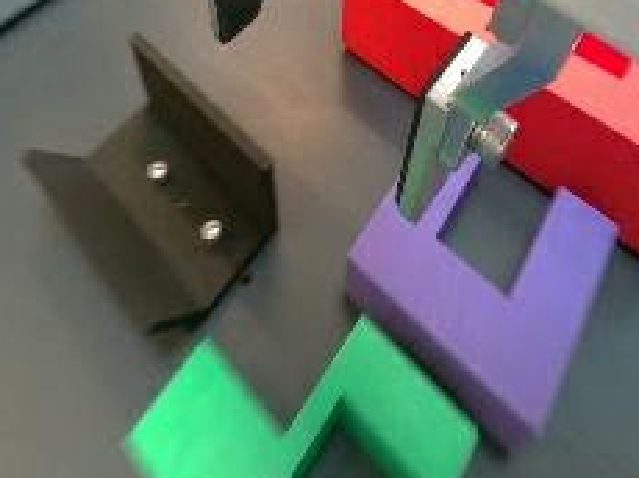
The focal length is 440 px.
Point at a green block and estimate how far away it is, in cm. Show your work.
Location: (212, 457)
Endpoints: (134, 429), (476, 429)
Apparent span = 476 - 134 = 342 px
Real span: about 14.4 cm
Depth = focal length * real span / apparent span = 440 * 14.4 / 342 = 18.5 cm
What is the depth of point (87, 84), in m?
0.32
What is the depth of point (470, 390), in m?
0.20
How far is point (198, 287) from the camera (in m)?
0.24
